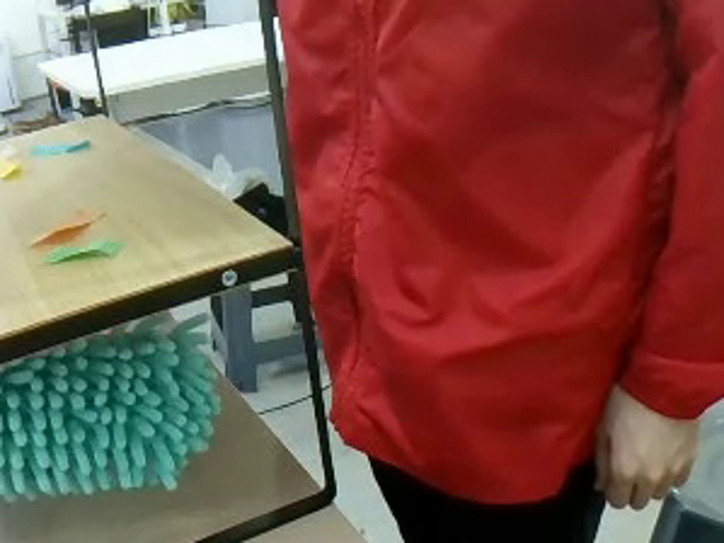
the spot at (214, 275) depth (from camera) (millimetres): 408
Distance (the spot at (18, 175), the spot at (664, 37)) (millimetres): 449
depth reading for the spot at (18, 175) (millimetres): 603
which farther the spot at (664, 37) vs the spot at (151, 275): spot at (664, 37)
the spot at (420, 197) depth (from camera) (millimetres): 553
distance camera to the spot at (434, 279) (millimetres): 563
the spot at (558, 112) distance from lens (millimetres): 499
